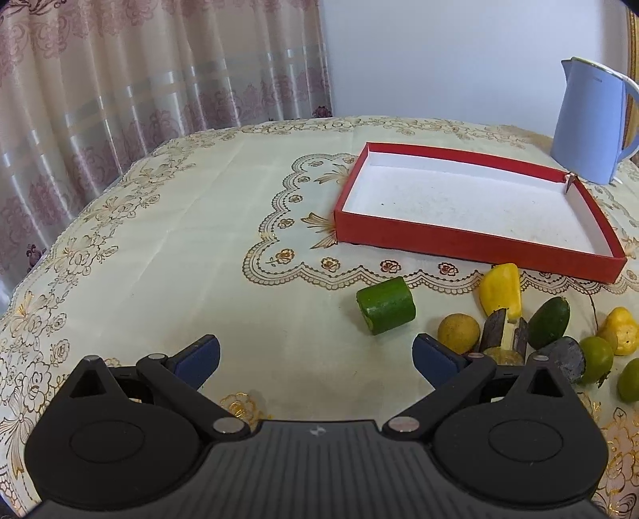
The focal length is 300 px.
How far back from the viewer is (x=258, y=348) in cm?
20.6

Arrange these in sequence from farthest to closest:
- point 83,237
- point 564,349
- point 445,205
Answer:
point 83,237, point 445,205, point 564,349

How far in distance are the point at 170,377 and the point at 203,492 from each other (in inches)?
1.79

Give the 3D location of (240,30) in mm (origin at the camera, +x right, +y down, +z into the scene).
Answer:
(-258, -795, 752)

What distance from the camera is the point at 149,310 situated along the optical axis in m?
0.242

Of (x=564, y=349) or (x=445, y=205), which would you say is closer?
(x=564, y=349)

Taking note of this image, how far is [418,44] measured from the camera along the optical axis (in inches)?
34.71

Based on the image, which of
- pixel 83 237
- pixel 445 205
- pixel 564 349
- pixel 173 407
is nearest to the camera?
pixel 173 407

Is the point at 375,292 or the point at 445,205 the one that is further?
the point at 445,205

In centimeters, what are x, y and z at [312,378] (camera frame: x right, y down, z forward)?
(-0.3, 7.3, 18.6)

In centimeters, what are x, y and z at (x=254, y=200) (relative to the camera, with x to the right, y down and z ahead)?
(-7.8, -8.2, 36.4)

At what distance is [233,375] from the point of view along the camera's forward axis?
0.190 metres

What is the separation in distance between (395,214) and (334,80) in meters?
1.173

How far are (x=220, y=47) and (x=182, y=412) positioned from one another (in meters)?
1.027

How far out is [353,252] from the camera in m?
0.273

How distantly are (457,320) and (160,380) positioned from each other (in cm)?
17.5

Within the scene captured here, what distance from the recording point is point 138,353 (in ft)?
0.673

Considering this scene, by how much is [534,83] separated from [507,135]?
610 mm

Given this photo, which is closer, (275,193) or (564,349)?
(564,349)

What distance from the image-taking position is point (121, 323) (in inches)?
9.09

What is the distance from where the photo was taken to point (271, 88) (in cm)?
102.1

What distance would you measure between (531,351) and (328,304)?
165mm

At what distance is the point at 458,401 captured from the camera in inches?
2.60
